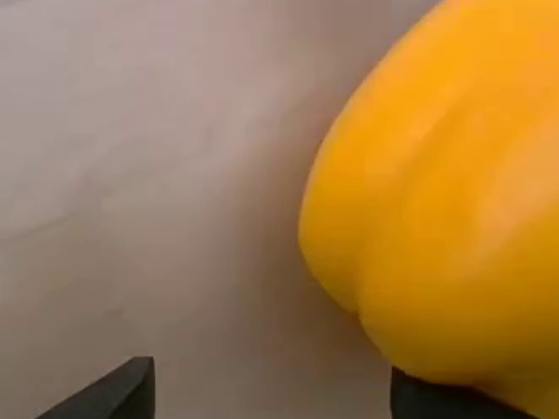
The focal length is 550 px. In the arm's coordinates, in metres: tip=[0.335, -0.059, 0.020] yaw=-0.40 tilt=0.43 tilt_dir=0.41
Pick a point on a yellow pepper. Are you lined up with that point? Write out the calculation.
Yellow pepper: at (524, 212)
Spot straight below the gripper: (209, 358)
Error right in the image ≈ 0.024 m
Error up in the image ≈ 0.031 m
Image right, in the arm's axes = (cos(yaw), sin(yaw)) = (cos(-0.40), sin(-0.40)) = (0.921, -0.389)
Image up, in the arm's axes = (-sin(yaw), cos(yaw)) = (0.389, 0.921)
Move = error right × image right + error up × image up = 0.024 × (0.921, -0.389) + 0.031 × (0.389, 0.921) = (0.034, 0.019) m
Goal = tip + move = (0.335, -0.059) + (0.034, 0.019) = (0.369, -0.040) m
Length of the move = √(0.034² + 0.019²) = 0.039 m
Lined up (within 0.02 m)? 0.039 ≥ 0.02, so no
